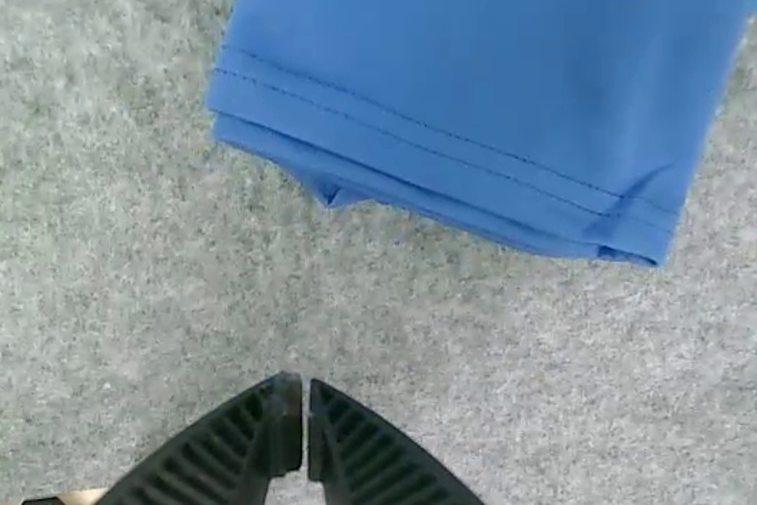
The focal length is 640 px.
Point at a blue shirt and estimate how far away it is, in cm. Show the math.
Pixel: (521, 95)
Endpoints: (209, 104), (716, 104)
Apparent size = 716 - 209 = 507 px
Real size ≈ 14.3 cm
Depth = focal length · real size / apparent size = 640 · 14.3 / 507 = 18.1 cm
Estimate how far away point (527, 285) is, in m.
0.246
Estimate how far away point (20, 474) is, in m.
0.250
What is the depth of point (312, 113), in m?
0.174
